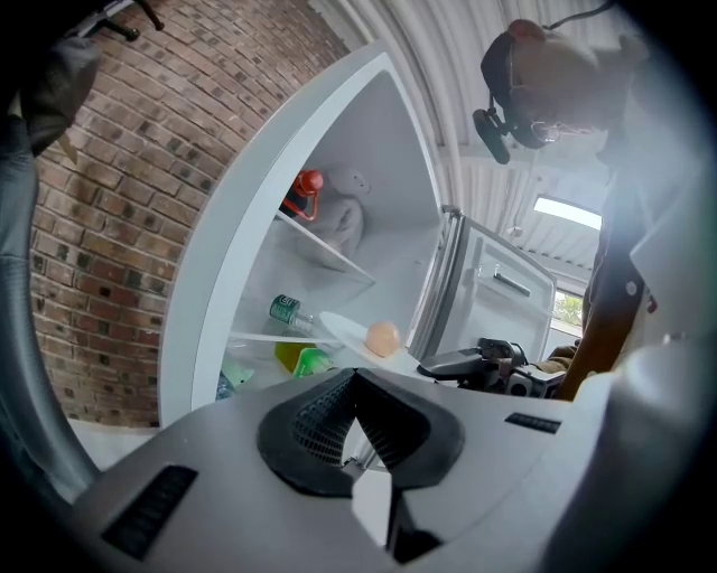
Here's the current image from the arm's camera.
The straight-line distance between the plate @ (338, 328) and the egg @ (383, 337) is 54 millimetres.
From where the picture was taken, the plate @ (338, 328) is about 180 millimetres away.
Looking through the camera, the egg @ (383, 337) is about 191 millimetres away.
From the lens, the surface at (342, 225) is about 488 millimetres away.
The range from the camera to the surface at (462, 350) is 187 millimetres.
The estimated depth of the surface at (223, 152) from the camera is 393 millimetres.
